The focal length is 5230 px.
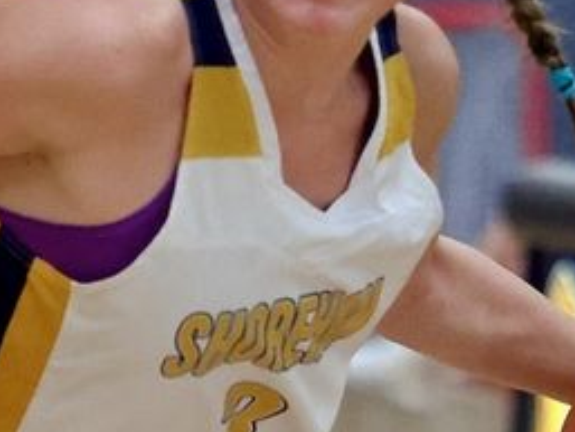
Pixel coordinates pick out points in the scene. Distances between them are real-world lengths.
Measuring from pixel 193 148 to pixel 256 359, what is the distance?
0.31 m

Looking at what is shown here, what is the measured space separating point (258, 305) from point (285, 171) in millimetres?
196

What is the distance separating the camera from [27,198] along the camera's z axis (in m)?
5.84

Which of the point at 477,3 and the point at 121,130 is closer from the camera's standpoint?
the point at 121,130

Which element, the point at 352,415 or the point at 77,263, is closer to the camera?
the point at 77,263

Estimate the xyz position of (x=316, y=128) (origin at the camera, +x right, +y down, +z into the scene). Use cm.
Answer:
(3, -10, 616)

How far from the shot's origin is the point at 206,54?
585 centimetres

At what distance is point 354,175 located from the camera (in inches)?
243

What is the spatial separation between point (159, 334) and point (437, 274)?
88 cm

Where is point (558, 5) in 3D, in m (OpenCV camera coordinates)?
(0.99, -0.77, 19.14)

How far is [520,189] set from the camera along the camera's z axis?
12.6 m

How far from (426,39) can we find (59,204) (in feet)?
2.90

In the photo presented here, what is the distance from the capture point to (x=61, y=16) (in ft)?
18.3

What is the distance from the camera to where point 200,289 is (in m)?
5.84

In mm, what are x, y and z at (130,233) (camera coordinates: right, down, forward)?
(-173, 20, 5766)

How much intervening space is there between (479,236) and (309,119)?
1329 centimetres

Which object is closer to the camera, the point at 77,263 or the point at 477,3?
the point at 77,263

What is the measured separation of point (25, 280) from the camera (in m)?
5.83

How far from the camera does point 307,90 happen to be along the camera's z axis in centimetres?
611

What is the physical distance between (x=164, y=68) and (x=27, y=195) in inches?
8.9

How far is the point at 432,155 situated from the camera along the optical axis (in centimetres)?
681
